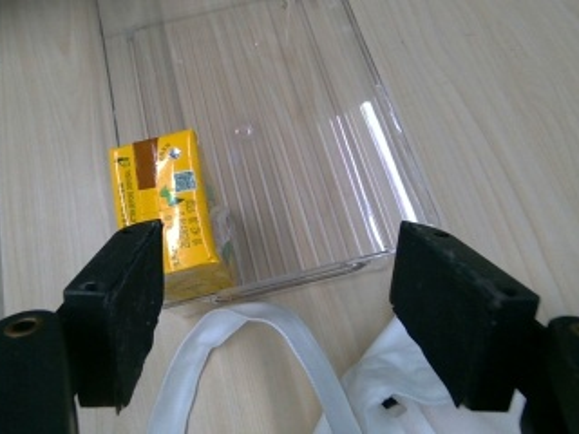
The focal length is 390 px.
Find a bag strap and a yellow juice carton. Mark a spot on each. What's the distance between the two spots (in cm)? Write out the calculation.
Bag strap: at (225, 320), depth ≈ 24.2 cm
Yellow juice carton: at (161, 190), depth ≈ 16.8 cm
Difference in the image plane ≈ 7.9 cm
Depth difference = 24.2 − 16.8 = 7.4 cm
Total distance = √(difference in the image plane² + depth difference²) = √(7.9² + 7.4²) = 10.8 cm
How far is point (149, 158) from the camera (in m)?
0.173
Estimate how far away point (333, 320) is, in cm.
25.7
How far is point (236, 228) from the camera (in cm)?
28.1
